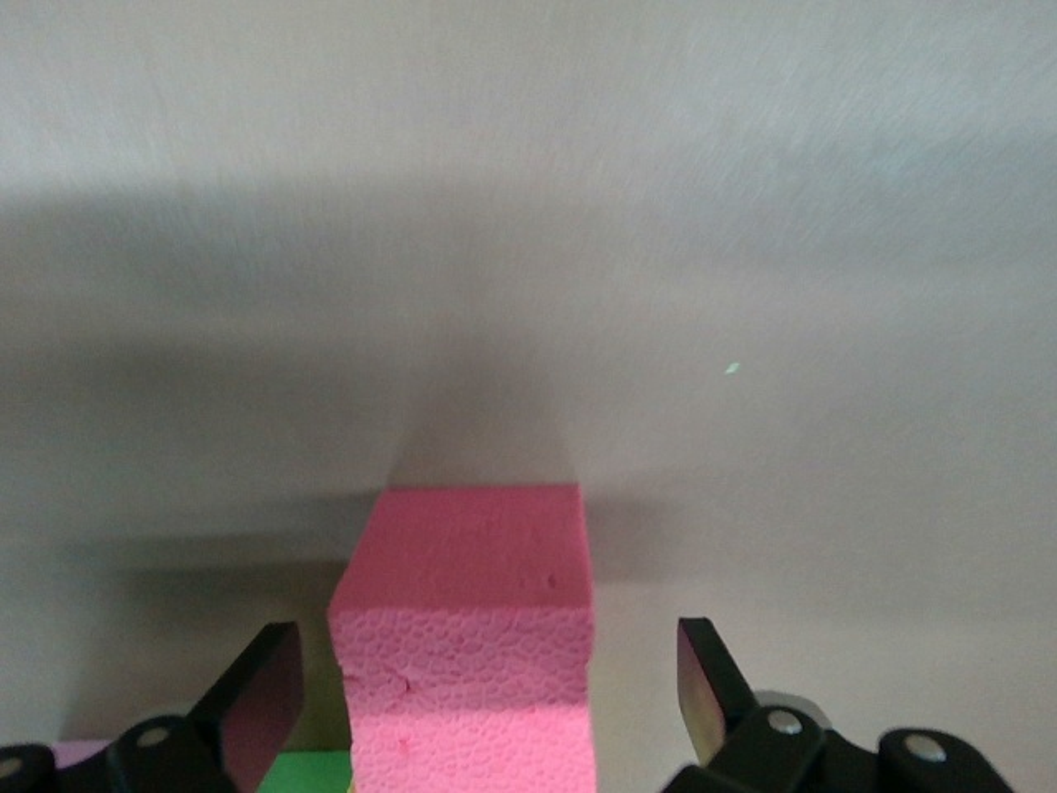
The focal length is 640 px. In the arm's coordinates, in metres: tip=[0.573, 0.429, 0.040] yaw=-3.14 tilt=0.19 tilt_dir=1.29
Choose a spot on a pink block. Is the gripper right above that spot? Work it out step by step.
Pink block: at (471, 630)
Where the gripper would land: (490, 631)
Gap right in the image: about -0.001 m
Gap up in the image: about 0.017 m
Image right, in the arm's axes = (cos(yaw), sin(yaw)) = (cos(-3.14), sin(-3.14)) = (-1.000, -0.002)
Image up, in the arm's axes = (-sin(yaw), cos(yaw)) = (0.002, -1.000)
Move = gap right * image right + gap up * image up = -0.001 * (-1.000, -0.002) + 0.017 * (0.002, -1.000) = (0.001, -0.017) m
New position = tip + move = (0.573, 0.429) + (0.001, -0.017) = (0.574, 0.412) m
Distance to move = sqrt(0.001^2 + (-0.017)^2) = 0.017 m
Lined up (within 0.02 m)? 0.017 < 0.02, so yes
